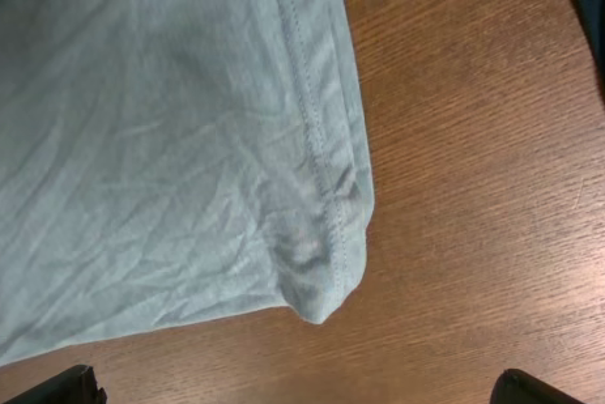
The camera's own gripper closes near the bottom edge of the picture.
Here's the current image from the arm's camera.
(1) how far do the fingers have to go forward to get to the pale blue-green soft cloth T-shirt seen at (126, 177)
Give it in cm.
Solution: 15.7 cm.
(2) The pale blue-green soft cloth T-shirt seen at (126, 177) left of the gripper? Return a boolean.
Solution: True
